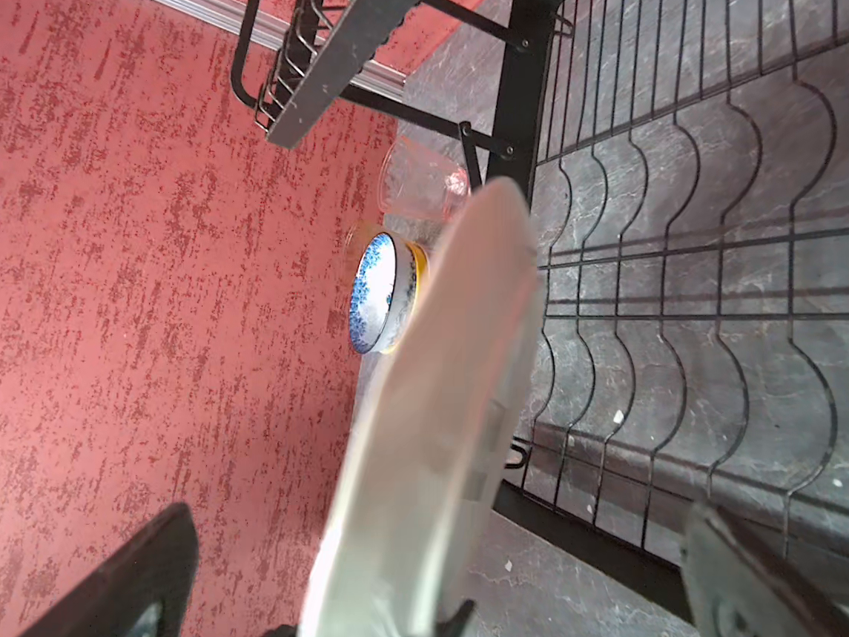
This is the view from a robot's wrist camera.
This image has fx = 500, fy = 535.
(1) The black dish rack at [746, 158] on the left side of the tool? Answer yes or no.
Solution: No
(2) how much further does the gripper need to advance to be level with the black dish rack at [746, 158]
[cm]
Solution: 20.5 centimetres
